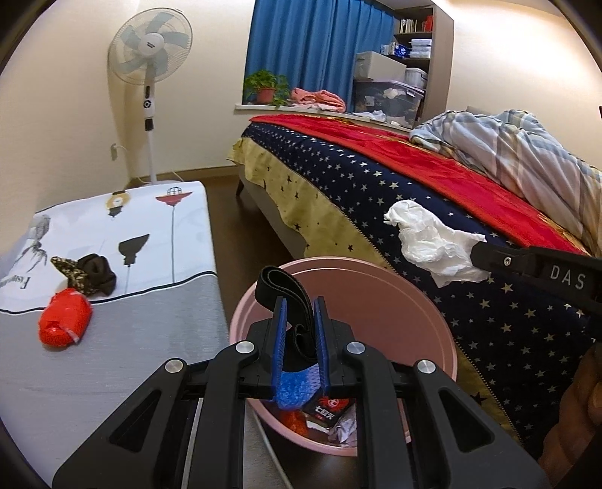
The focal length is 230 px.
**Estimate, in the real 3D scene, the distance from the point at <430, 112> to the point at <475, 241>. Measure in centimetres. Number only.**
257.4

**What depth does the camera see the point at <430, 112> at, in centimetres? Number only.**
188.6

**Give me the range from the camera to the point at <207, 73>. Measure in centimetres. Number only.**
104.6

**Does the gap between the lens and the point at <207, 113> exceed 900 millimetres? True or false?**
true

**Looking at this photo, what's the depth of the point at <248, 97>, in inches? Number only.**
57.9

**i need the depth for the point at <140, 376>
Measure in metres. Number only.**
0.140

